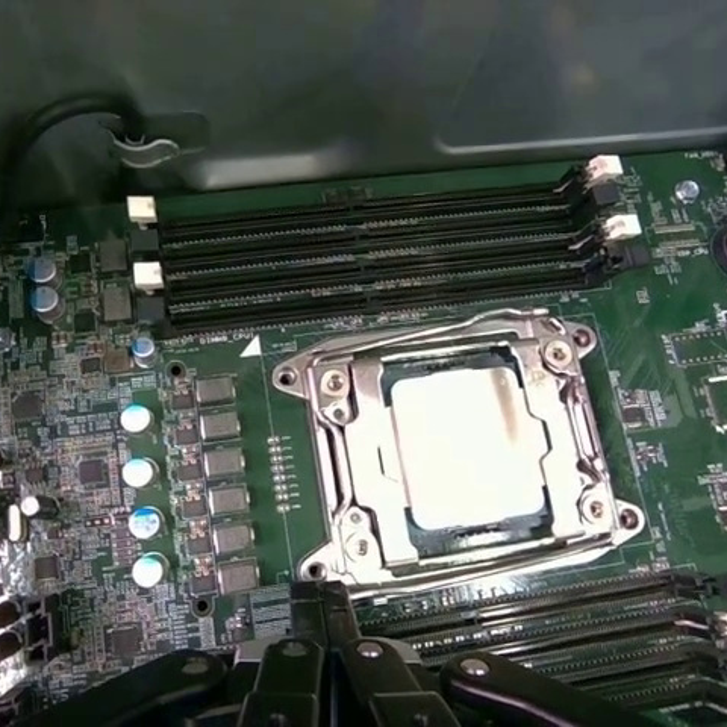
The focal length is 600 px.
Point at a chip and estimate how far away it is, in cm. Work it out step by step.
Position in the image: (217, 390)
Edge pixels: (196, 392), (233, 388)
Apparent size = sqrt((233 - 196)^2 + (392 - 388)^2) = 37 px
Physical size ≈ 1.1 cm
Depth = focal length * physical size / apparent size = 600 * 1.1 / 37 = 17.8 cm
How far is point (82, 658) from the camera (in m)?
0.157
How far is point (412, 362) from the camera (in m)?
0.178
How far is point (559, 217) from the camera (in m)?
0.192
